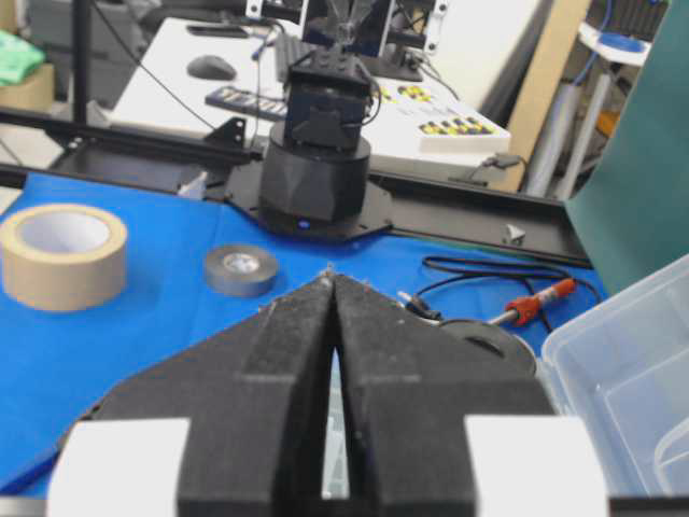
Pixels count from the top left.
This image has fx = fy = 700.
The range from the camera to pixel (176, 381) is 9.1 centimetres.
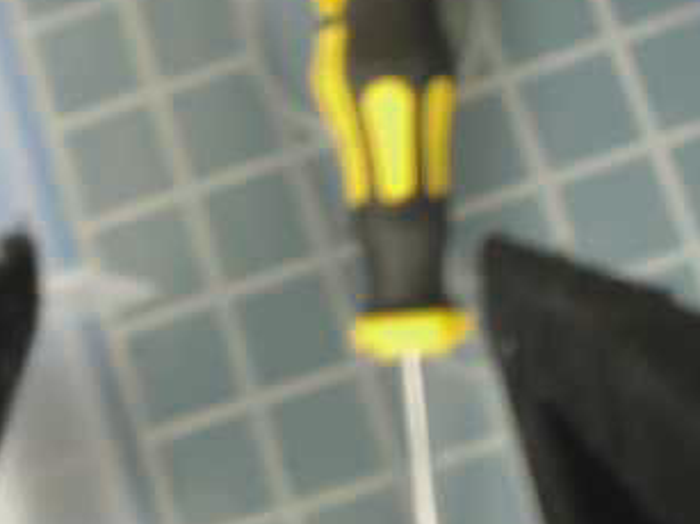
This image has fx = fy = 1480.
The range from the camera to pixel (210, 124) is 33.9 centimetres.
